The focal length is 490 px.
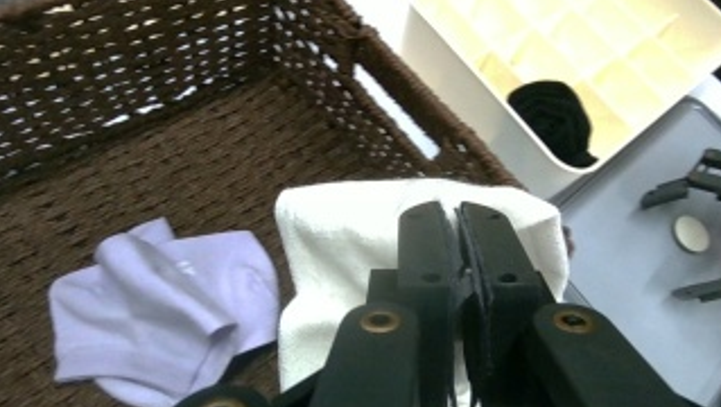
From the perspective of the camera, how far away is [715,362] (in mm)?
365

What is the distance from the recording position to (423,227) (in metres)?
0.101

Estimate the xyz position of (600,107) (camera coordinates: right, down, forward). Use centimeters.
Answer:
(20.6, -8.3, 40.5)

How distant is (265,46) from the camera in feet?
1.264

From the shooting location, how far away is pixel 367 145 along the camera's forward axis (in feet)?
1.184

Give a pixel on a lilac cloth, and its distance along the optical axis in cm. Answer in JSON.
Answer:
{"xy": [157, 308], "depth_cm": 27.0}

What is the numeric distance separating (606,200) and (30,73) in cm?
42.3

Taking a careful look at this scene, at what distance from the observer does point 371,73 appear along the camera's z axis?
300 mm

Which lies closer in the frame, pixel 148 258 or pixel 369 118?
pixel 148 258

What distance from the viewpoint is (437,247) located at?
90mm

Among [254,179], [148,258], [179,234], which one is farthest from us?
[254,179]

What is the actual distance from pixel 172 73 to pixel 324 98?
0.104 m

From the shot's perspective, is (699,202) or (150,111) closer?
(150,111)

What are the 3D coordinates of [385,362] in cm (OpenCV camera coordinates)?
(0.3, 2.1, 6.3)

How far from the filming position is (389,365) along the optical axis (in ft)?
0.206

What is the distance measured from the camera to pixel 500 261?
8.4 cm

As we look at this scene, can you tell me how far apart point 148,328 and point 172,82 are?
17.3 centimetres

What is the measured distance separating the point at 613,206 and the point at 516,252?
1.250ft
